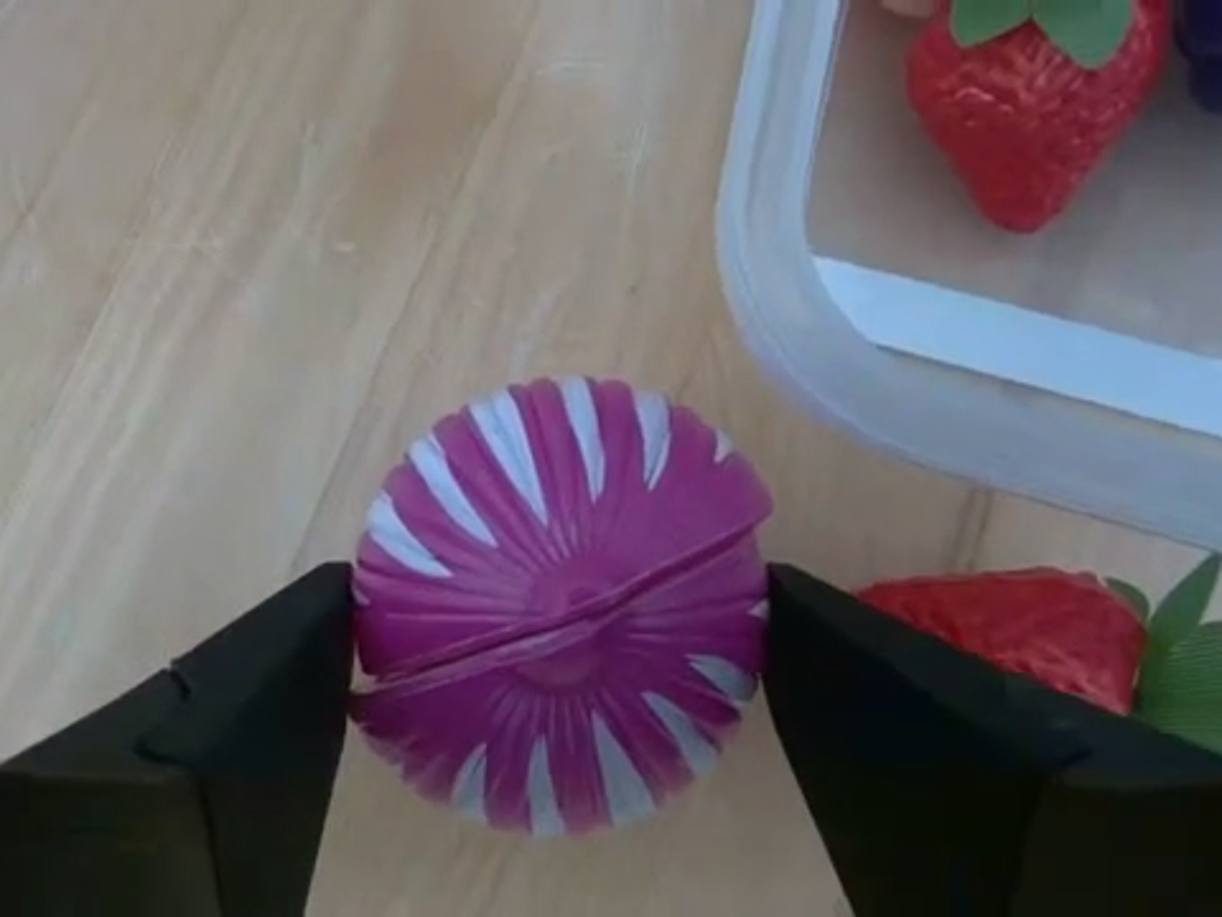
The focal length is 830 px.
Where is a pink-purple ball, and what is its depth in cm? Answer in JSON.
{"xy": [558, 604], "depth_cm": 9.0}
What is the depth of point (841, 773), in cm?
8.7
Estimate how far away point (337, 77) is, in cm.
14.1
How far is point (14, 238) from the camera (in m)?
0.137
